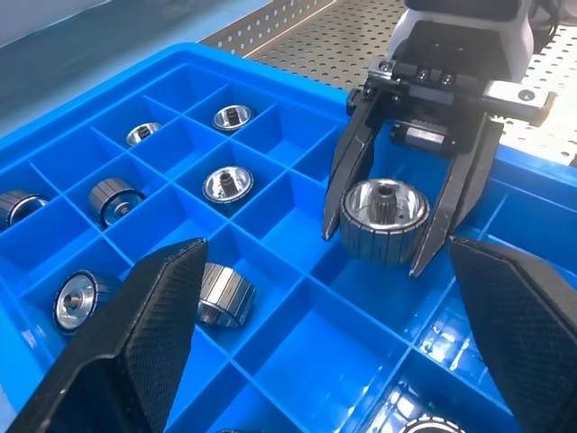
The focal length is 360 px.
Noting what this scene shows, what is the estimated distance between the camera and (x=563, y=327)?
0.06 meters

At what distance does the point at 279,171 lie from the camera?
0.763 feet

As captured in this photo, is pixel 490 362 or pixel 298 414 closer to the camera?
pixel 490 362

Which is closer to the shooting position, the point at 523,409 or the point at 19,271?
the point at 523,409

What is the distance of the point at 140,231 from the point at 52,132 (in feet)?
0.39

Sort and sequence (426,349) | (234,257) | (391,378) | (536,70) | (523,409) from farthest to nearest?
1. (536,70)
2. (234,257)
3. (426,349)
4. (391,378)
5. (523,409)

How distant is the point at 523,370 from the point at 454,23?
13.1 centimetres

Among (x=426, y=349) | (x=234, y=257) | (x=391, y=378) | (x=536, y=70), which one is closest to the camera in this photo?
(x=391, y=378)

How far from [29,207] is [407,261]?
0.25 m

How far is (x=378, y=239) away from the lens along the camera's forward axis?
141 millimetres

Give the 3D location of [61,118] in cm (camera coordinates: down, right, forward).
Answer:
(-7.7, -17.0, 26.6)

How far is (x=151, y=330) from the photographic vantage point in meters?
0.07

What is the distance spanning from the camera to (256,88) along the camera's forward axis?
280 millimetres

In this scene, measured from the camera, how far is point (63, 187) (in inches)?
10.82

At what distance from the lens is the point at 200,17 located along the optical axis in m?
0.51

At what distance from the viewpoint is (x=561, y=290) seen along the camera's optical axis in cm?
6.7

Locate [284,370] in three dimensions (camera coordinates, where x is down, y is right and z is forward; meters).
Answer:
(0.075, -0.001, 0.177)

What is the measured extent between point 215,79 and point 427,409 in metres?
0.28

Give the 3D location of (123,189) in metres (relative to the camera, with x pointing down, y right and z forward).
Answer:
(-0.020, -0.109, 0.236)

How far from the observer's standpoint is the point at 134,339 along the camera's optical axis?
61 millimetres

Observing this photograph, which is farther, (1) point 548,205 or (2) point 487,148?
(1) point 548,205

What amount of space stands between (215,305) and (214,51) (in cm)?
22.8

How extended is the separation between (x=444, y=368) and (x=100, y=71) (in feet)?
1.61
